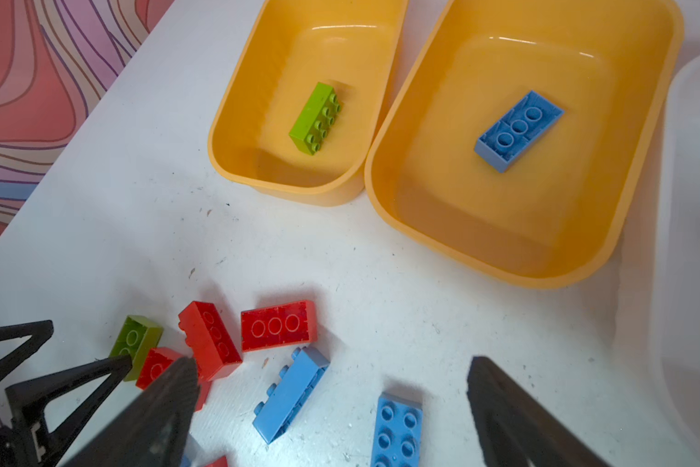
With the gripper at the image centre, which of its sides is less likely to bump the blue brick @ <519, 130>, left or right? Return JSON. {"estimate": "left"}
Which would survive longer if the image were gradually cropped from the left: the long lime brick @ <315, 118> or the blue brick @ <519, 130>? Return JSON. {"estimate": "the blue brick"}
